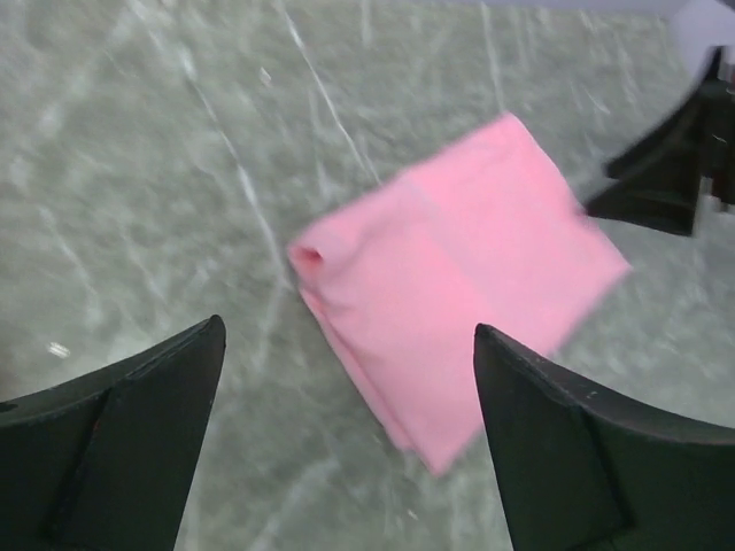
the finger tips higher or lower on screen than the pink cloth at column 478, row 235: lower
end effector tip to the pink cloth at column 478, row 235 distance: 256 mm
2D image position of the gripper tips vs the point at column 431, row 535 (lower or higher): higher
